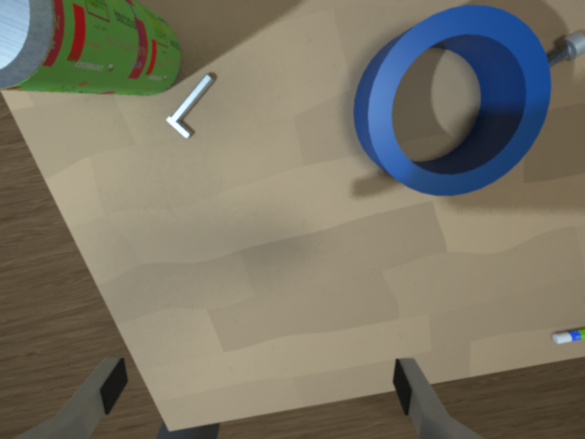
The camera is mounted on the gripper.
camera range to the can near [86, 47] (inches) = 4.8
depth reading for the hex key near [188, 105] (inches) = 9.0
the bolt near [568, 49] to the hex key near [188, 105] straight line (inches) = 9.9
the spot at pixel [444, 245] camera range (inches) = 10.7
